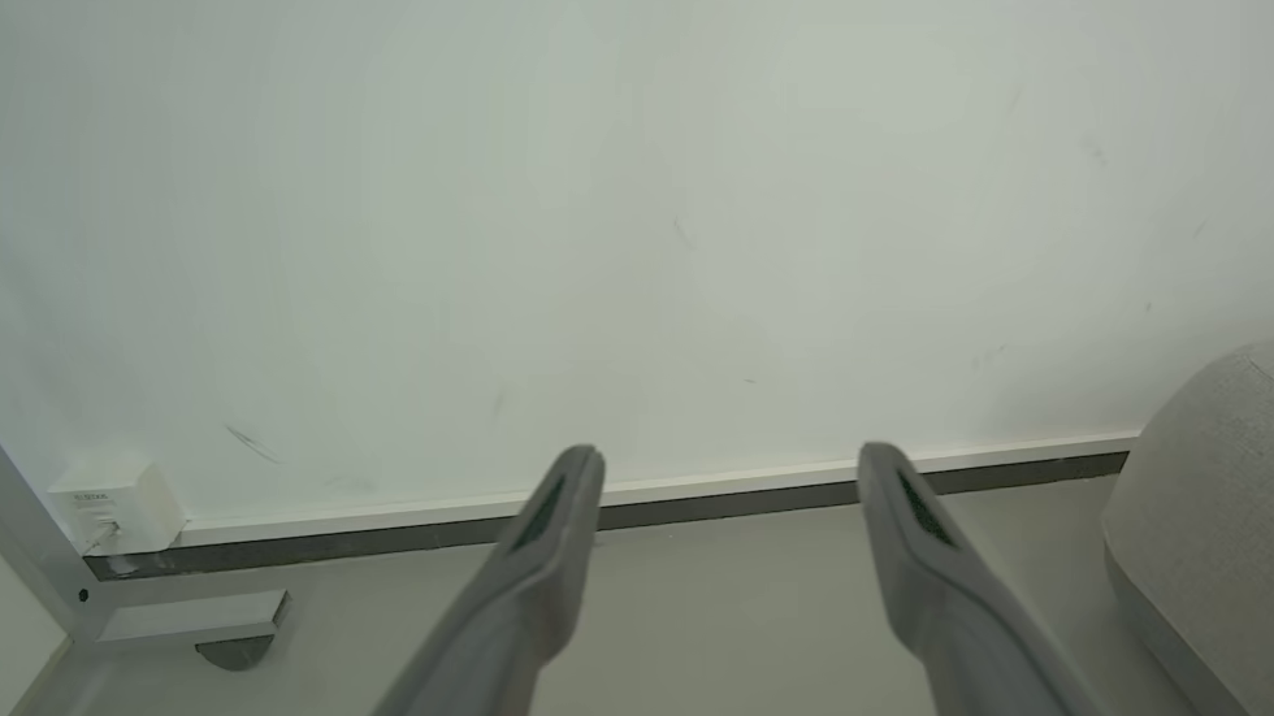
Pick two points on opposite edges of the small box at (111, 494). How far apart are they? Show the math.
Real size ≈ 11.0 cm
Opposite edges: (94, 459), (139, 551)
Apparent size = √((139 - 94)² + (551 - 459)²) = 102 px
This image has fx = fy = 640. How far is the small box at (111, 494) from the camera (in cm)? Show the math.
Distance from the camera = focal length × real size / apparent size = 640 × 11.0 / 102 = 69.0 cm
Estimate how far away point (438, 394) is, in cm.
68.8
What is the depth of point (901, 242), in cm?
67.2
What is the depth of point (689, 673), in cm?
64.6
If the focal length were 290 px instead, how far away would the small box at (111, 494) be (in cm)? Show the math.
Distance from the camera = focal length × real size / apparent size = 290 × 11.0 / 102 = 31.3 cm
